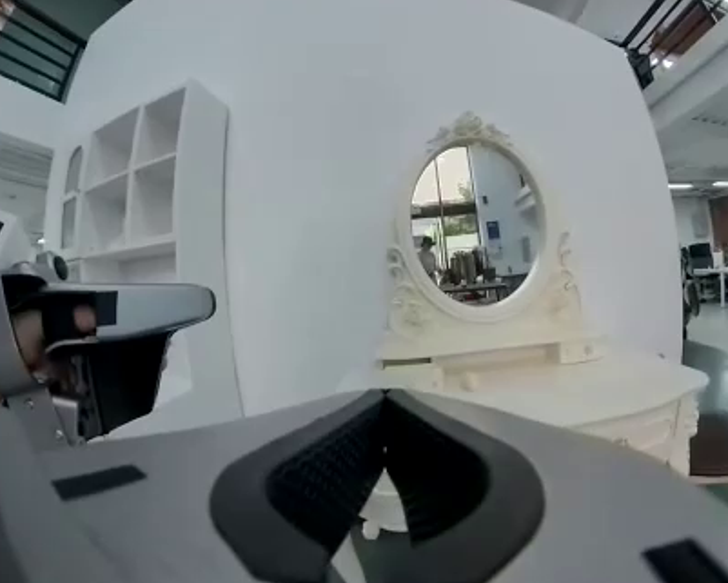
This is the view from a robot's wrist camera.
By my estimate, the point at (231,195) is 105.5 centimeters from the camera.
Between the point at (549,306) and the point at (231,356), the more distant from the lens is the point at (231,356).
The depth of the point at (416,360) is 79.5 centimeters.
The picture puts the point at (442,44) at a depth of 81.9 centimeters.
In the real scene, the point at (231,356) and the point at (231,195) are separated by 67.2 centimeters, point to point.
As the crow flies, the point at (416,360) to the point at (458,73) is 105.8 centimeters.
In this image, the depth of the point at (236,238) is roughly 106.3 centimeters.
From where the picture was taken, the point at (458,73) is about 82.2 centimeters away.
